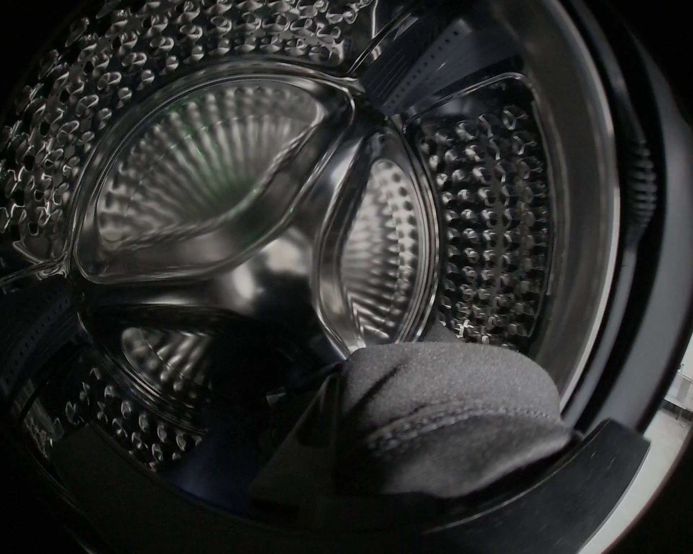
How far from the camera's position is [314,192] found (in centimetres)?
16.8

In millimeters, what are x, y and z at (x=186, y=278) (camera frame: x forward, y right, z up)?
(141, -148, -1)

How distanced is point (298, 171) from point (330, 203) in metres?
0.043

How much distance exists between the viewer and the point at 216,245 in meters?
0.142

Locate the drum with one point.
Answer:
(215, 167)

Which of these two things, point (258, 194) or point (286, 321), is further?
point (286, 321)

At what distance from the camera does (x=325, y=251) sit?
181 millimetres

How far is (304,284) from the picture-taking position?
17.6cm

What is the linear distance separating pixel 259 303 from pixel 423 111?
297 millimetres

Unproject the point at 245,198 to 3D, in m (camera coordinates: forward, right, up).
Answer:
(0.145, -0.088, 0.069)

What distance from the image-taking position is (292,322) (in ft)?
0.599

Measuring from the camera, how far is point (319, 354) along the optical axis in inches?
7.65

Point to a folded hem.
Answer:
(447, 419)

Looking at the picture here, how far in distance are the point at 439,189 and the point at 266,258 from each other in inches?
9.71

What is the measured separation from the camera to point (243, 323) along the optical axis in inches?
6.61

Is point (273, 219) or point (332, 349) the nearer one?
point (273, 219)

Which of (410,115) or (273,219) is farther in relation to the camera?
(410,115)

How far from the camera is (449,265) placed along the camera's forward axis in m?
0.266

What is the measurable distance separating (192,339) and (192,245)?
0.101 meters
